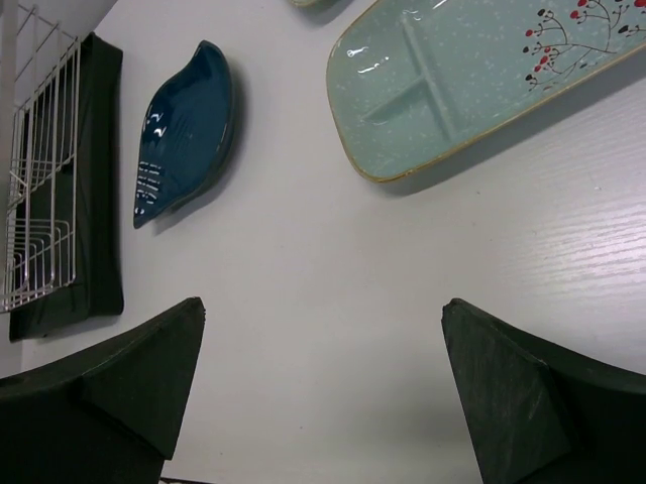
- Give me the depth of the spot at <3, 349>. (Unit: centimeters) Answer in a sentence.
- The spot at <3, 349> lies at roughly 77.9 cm from the camera.
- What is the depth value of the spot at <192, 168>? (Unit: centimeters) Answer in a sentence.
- The estimated depth of the spot at <192, 168> from the camera is 41.8 cm.
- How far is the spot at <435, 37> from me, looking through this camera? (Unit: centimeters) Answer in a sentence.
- The estimated depth of the spot at <435, 37> from the camera is 26.7 cm.
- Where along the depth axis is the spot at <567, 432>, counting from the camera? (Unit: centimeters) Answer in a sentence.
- The spot at <567, 432> is at a depth of 7.3 cm.
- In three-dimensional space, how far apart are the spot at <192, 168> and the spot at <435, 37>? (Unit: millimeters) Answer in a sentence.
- A straight line from the spot at <192, 168> to the spot at <435, 37> would be 271 mm long.
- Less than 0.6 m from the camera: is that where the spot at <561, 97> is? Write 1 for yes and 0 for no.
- 1
